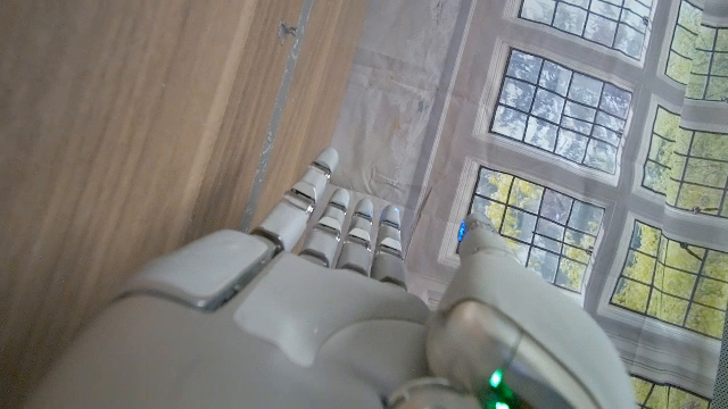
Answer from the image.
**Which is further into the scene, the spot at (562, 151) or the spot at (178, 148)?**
the spot at (562, 151)

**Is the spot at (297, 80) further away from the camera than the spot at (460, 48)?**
no

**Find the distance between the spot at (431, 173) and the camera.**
49 centimeters

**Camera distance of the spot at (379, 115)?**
50 centimeters

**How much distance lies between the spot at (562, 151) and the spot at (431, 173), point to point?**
26 centimeters

